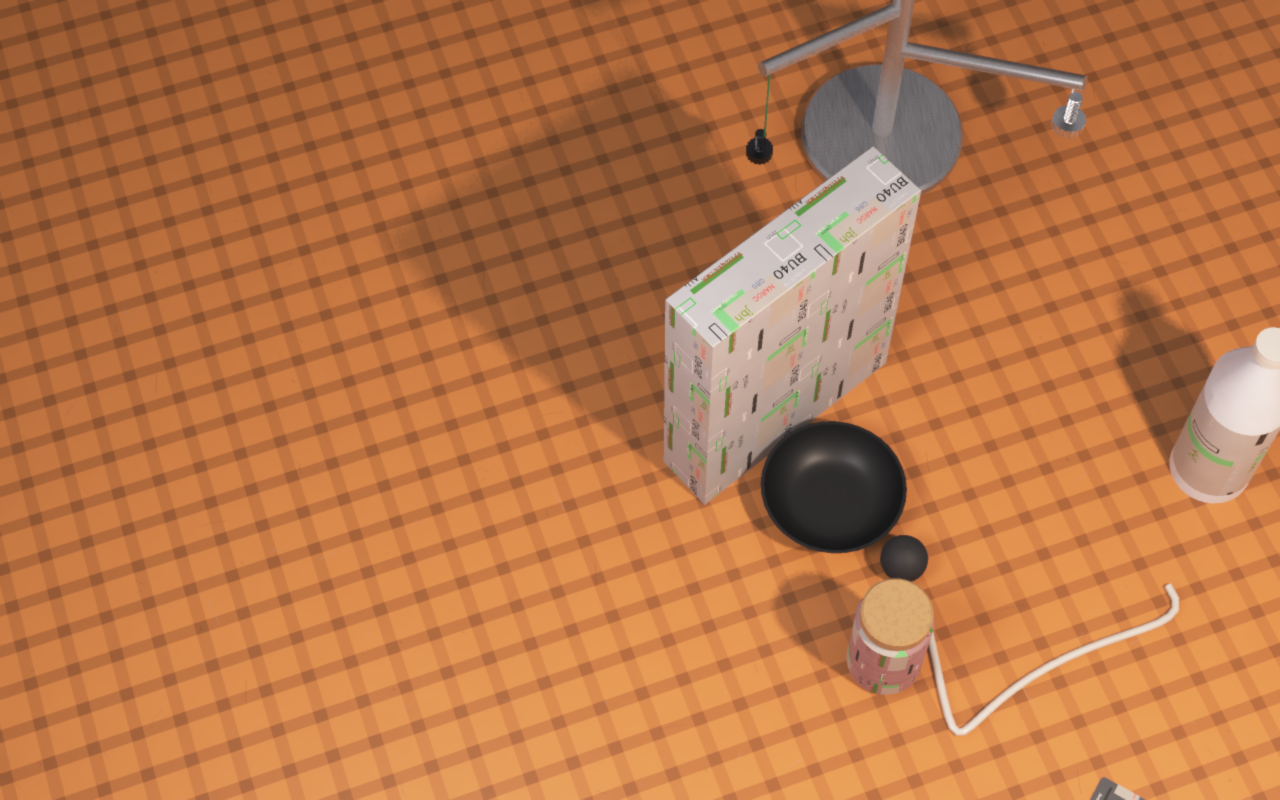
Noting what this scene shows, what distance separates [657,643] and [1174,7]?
0.823 meters

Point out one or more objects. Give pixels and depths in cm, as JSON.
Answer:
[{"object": "bowl", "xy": [833, 487], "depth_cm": 180.2}]

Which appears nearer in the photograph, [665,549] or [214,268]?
[665,549]

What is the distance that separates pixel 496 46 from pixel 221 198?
302 millimetres

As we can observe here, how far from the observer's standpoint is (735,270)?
5.188 feet

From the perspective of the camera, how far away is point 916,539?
174.8 cm

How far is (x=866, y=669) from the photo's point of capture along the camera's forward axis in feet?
5.515

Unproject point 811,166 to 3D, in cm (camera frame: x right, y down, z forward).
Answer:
(15.9, -21.7, 195.8)

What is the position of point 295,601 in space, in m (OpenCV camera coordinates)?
(-0.287, 0.168, 1.761)

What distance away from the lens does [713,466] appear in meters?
1.743

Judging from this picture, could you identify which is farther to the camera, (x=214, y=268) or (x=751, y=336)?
(x=214, y=268)

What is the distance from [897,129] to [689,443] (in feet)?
1.368

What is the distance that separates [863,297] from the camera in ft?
5.571

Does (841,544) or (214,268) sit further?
(214,268)

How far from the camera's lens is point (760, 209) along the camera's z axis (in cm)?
193.6

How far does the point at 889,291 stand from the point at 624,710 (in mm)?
405

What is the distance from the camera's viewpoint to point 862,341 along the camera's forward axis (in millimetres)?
1775

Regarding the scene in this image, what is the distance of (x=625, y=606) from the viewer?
5.764 feet
